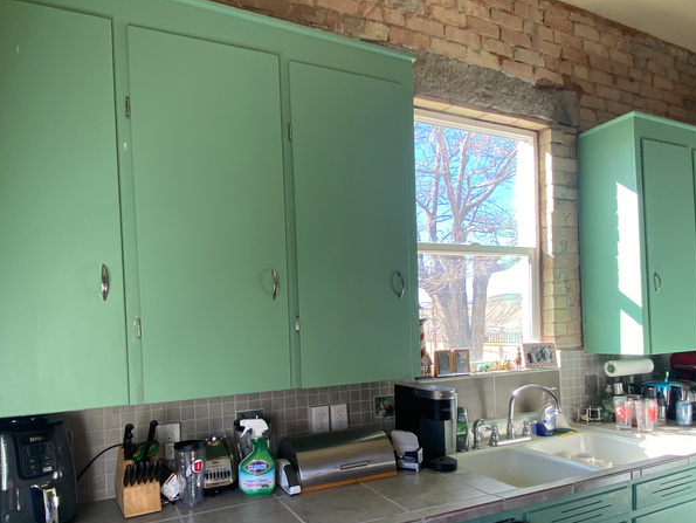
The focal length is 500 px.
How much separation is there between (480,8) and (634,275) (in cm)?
157

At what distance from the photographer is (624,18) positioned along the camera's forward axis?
3319mm

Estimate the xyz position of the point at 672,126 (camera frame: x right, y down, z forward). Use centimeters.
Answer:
(173, -69, 293)

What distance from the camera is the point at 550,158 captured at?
2.96m

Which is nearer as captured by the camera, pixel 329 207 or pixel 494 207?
pixel 329 207

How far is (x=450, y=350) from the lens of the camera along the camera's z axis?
8.26ft

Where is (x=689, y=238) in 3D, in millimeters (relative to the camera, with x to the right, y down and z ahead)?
(1871, -100, 2907)

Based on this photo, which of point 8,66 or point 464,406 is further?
point 464,406

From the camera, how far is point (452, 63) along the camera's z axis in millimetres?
2630

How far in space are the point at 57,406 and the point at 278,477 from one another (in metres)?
0.81

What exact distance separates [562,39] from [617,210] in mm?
1024

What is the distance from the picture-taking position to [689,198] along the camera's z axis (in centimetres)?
295

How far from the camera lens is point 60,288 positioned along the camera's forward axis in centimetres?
139

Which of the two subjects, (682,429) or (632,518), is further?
(682,429)

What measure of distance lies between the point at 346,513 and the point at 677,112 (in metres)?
3.49

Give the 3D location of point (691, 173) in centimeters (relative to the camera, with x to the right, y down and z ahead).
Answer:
(190, -45, 298)

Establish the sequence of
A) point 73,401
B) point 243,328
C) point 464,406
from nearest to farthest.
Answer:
1. point 73,401
2. point 243,328
3. point 464,406

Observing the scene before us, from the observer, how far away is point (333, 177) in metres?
1.88

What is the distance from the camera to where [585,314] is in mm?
2933

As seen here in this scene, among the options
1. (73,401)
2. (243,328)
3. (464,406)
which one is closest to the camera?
(73,401)

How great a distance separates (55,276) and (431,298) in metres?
1.70

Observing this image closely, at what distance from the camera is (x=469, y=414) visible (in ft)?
8.05

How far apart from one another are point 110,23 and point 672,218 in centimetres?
279
